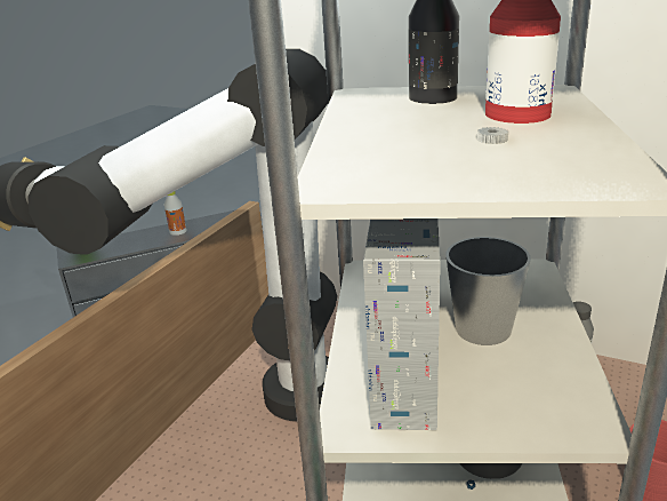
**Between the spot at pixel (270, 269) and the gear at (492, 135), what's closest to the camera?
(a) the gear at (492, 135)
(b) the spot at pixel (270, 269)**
a

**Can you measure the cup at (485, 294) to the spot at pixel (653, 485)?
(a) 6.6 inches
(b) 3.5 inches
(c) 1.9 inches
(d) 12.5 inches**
d

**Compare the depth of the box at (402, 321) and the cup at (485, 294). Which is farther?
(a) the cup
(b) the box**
a

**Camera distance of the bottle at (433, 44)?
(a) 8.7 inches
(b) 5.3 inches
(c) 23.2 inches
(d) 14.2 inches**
c

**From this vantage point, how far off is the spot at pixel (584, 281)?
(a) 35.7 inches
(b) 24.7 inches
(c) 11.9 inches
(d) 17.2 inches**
a

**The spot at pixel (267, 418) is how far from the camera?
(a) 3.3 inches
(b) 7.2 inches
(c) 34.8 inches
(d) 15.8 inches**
c

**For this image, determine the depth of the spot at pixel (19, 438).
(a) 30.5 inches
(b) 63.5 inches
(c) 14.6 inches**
a

